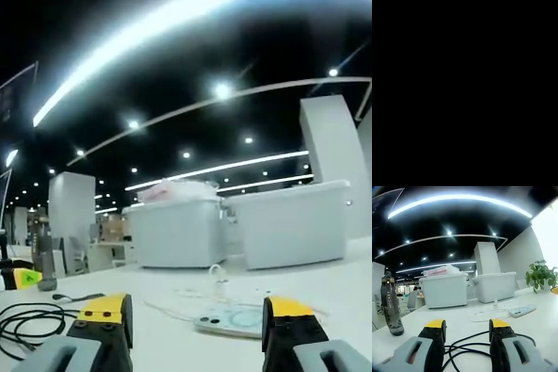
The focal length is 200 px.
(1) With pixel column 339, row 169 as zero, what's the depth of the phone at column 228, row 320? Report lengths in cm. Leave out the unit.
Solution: -184
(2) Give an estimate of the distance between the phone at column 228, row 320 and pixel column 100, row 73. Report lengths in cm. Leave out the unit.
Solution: 305
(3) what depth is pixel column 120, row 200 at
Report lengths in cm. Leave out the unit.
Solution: 576
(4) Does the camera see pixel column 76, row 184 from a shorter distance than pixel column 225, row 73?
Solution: No
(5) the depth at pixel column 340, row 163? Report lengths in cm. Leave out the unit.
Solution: 207
